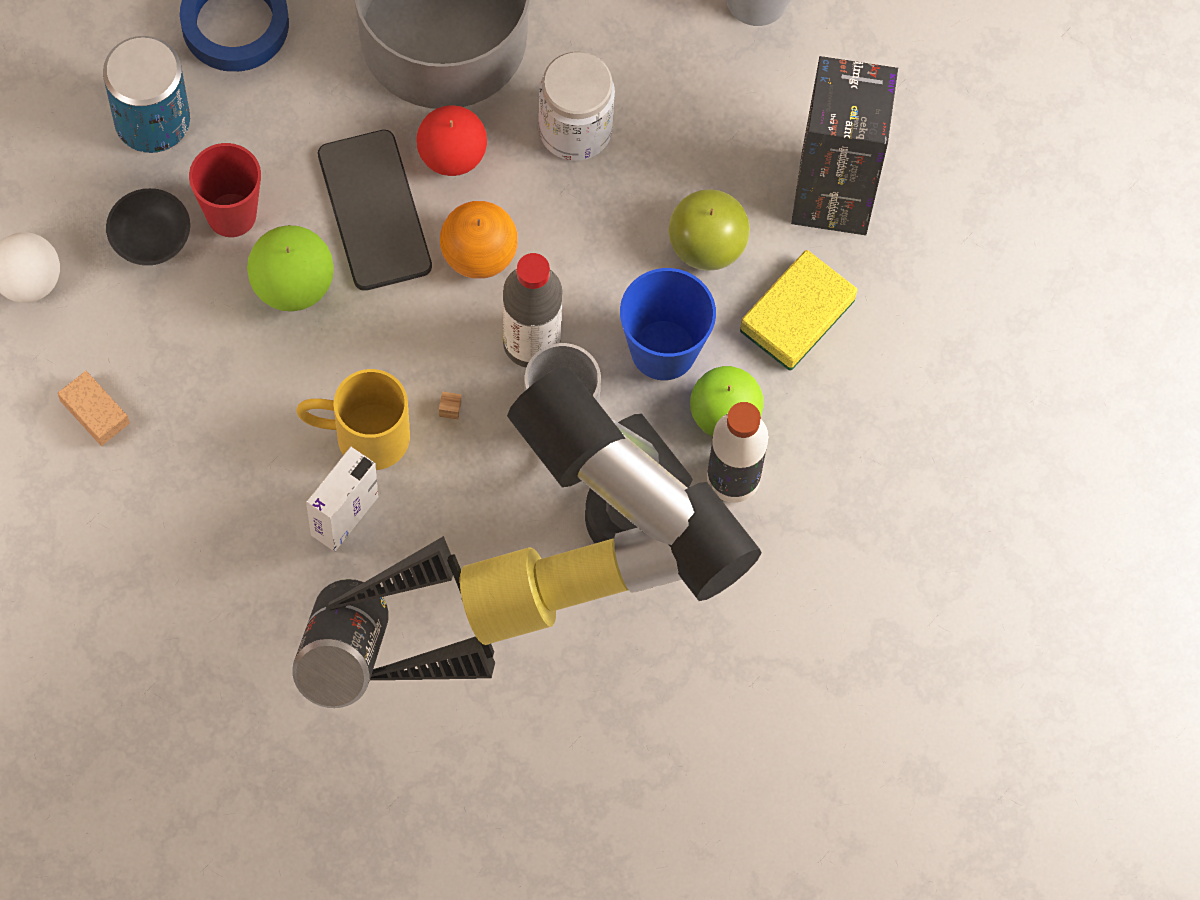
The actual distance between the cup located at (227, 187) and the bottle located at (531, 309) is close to 1.2 ft.
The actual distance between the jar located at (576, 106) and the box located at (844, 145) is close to 0.9 ft.
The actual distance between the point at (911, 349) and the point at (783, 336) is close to 0.4 ft.
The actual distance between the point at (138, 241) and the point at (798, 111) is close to 2.2 ft.
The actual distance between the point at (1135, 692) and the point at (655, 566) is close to 1.8 ft.
